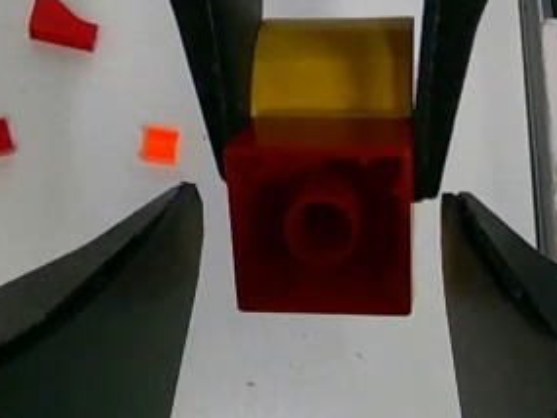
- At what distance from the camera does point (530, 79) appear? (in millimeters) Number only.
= 467
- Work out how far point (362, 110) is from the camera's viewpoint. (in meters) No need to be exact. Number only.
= 0.14
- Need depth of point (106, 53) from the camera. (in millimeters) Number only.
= 395
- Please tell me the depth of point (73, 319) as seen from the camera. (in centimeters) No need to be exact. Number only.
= 9
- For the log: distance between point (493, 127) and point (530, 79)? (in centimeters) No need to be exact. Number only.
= 5
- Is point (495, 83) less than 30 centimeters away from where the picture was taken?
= no
